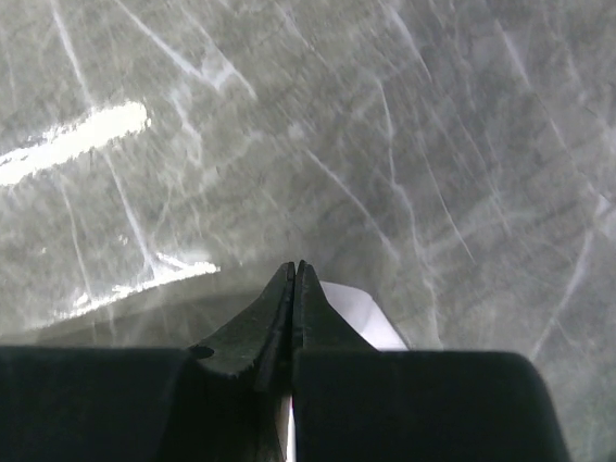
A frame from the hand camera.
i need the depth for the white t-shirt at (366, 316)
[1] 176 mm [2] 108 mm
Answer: [1]
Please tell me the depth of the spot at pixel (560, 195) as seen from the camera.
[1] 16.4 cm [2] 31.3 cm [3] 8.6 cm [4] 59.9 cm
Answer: [1]
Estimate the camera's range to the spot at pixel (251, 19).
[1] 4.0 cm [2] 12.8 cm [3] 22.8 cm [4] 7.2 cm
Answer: [2]
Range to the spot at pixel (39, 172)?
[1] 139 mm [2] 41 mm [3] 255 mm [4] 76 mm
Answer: [1]
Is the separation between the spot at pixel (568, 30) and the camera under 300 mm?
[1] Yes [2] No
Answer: [1]
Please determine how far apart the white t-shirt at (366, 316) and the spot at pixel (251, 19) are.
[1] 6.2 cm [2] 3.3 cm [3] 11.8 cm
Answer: [3]
